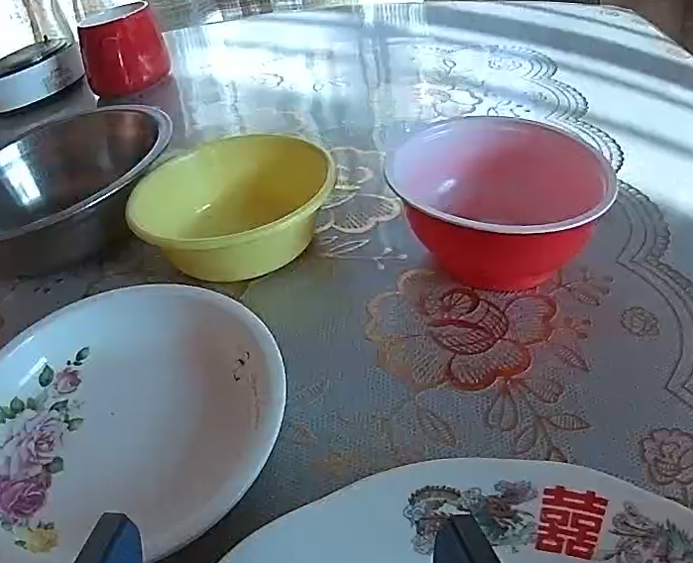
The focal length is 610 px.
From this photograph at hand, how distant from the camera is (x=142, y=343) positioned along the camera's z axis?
280mm

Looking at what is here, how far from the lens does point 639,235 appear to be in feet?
1.08

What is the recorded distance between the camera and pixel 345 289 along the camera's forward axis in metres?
0.31

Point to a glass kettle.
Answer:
(8, 41)

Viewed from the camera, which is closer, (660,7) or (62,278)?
(62,278)

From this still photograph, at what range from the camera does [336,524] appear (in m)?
0.17

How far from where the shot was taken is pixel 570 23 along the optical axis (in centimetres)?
66.7

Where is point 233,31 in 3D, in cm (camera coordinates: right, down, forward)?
(-13.7, -32.5, 72.8)

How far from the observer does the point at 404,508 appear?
17.2 centimetres

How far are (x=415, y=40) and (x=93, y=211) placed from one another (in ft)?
1.42

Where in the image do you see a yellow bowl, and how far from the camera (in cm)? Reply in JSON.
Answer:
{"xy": [236, 204], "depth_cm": 37.2}

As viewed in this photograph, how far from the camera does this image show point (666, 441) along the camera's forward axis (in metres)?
0.22

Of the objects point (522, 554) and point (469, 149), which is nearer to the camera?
point (522, 554)

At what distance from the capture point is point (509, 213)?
0.34 meters

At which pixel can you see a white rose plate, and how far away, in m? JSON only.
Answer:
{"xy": [122, 422], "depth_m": 0.248}

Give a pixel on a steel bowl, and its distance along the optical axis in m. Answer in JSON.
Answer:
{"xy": [53, 189], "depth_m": 0.406}

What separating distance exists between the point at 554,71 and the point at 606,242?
0.28 m

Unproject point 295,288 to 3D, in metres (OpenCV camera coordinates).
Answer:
(-0.026, 0.004, 0.316)

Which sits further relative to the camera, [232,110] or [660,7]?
[660,7]

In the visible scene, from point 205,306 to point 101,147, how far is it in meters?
0.21

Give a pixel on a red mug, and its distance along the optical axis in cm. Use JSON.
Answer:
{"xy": [124, 51], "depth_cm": 54.9}

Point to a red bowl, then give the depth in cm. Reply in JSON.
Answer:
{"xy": [504, 199], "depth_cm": 33.8}

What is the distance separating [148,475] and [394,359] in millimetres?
118
